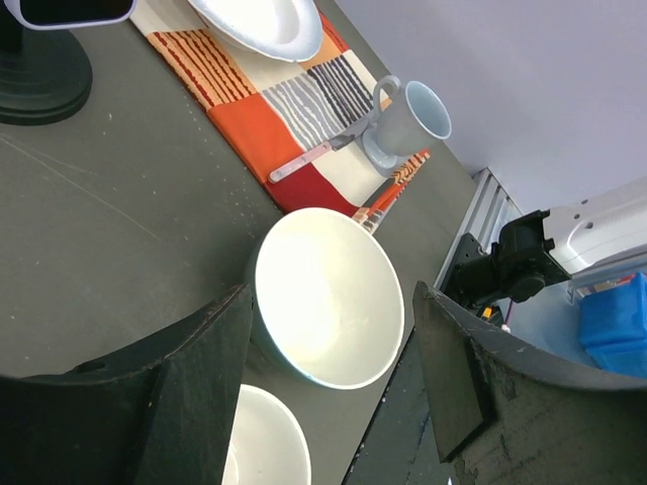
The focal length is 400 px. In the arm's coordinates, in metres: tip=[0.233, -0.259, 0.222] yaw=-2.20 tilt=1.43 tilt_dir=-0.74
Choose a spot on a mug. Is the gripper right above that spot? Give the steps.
Mug: at (414, 121)
Going straight down, the gripper lands at: (173, 380)
Error right in the image ≈ 0.201 m
Error up in the image ≈ 0.312 m
Image right, in the arm's axes = (cos(yaw), sin(yaw)) = (cos(-2.20), sin(-2.20)) = (-0.589, -0.808)
Image up, in the arm's axes = (-sin(yaw), cos(yaw)) = (0.808, -0.589)
Move = error right * image right + error up * image up = 0.201 * (-0.589, -0.808) + 0.312 * (0.808, -0.589) = (0.134, -0.346) m
New position = tip + move = (0.233, -0.259) + (0.134, -0.346) = (0.367, -0.605) m
Distance to move = sqrt(0.134^2 + (-0.346)^2) = 0.371 m
Lined up (within 0.02 m)? 0.371 >= 0.02, so no
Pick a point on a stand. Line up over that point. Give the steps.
Stand: at (45, 70)
Going straight down, the gripper lands at: (173, 380)
Error right in the image ≈ -0.150 m
Error up in the image ≈ 0.213 m
Image right, in the arm's axes = (cos(yaw), sin(yaw)) = (cos(-2.20), sin(-2.20)) = (-0.589, -0.808)
Image up, in the arm's axes = (-sin(yaw), cos(yaw)) = (0.808, -0.589)
Move = error right * image right + error up * image up = -0.150 * (-0.589, -0.808) + 0.213 * (0.808, -0.589) = (0.260, -0.004) m
New position = tip + move = (0.233, -0.259) + (0.260, -0.004) = (0.493, -0.263) m
Distance to move = sqrt(0.260^2 + (-0.004)^2) = 0.260 m
Lined up before the move (within 0.02 m)? 0.260 >= 0.02, so no
